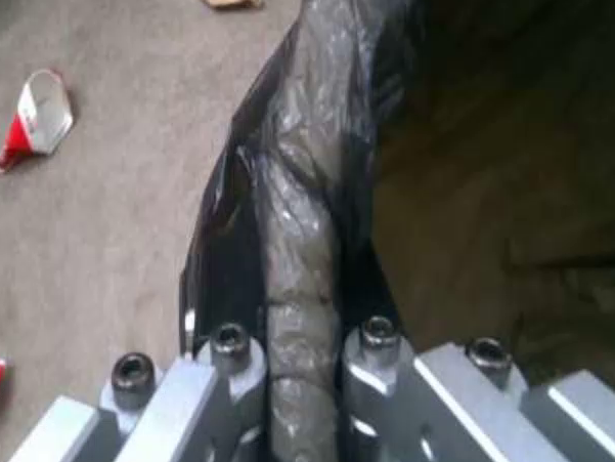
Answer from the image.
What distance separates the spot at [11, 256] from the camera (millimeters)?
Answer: 641
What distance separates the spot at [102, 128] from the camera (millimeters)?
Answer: 761
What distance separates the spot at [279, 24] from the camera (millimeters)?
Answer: 895
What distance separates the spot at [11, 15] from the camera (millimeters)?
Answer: 931
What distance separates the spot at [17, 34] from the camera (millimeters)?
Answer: 897
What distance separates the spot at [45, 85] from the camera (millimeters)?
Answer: 713
